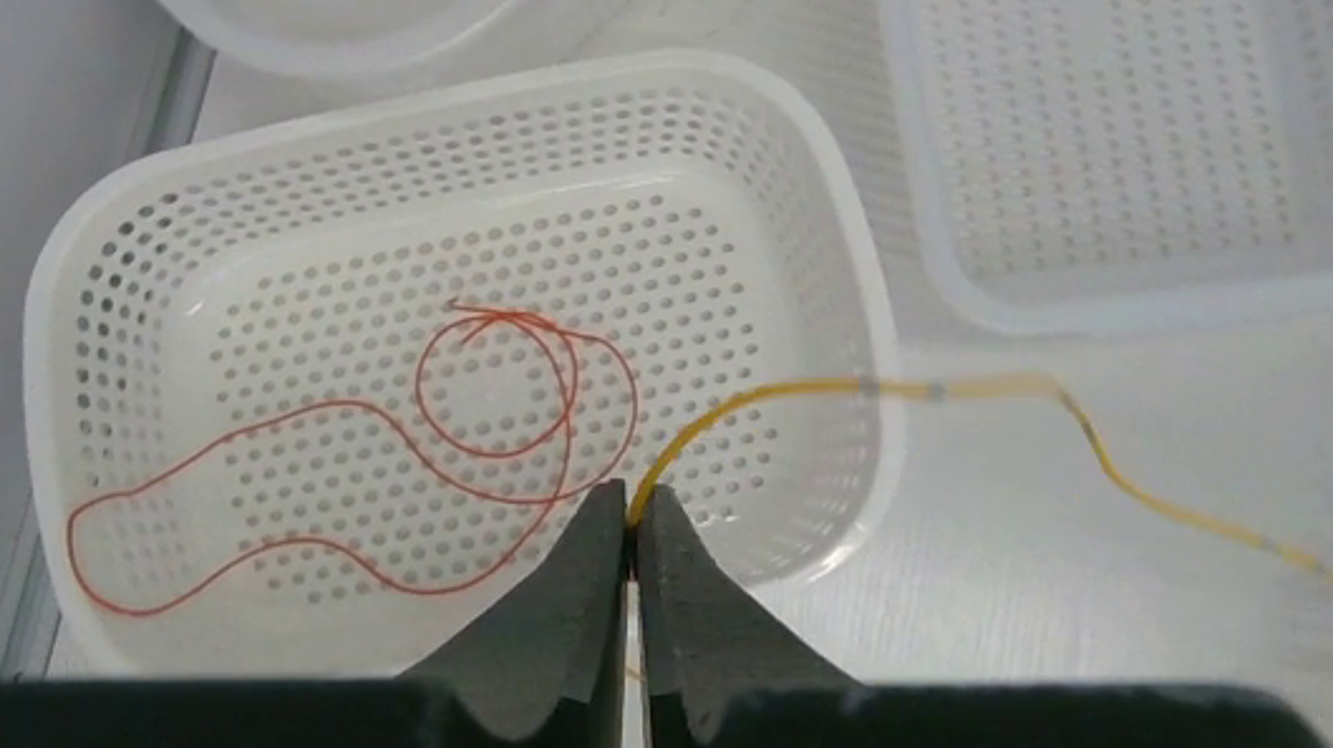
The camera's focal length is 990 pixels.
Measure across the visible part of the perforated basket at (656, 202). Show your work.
Real span ≈ 36.1 cm
Edges: (30, 463), (880, 281)
Span in the image = √((880 − 30)² + (463 − 281)²) = 869 px
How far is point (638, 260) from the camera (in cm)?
49.8
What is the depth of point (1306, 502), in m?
0.470
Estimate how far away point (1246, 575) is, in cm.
46.6
